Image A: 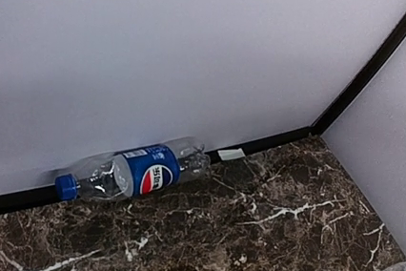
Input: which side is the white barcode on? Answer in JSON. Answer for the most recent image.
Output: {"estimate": "left"}
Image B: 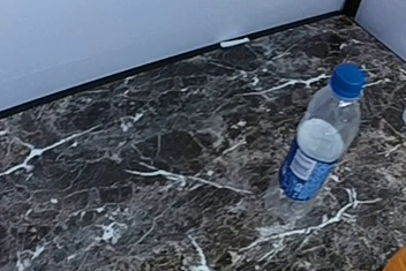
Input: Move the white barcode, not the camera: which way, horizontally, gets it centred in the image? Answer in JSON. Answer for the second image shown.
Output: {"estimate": "left"}
